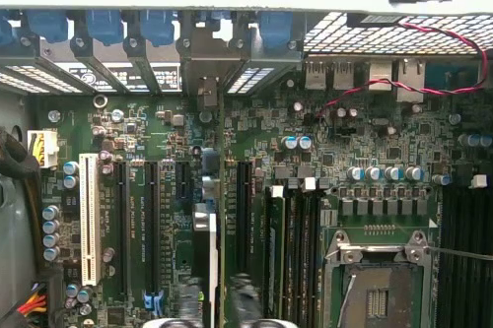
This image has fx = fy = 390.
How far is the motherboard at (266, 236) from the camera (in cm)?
26.6
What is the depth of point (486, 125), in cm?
26.4
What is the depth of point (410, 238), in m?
0.268
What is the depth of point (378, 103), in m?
0.260
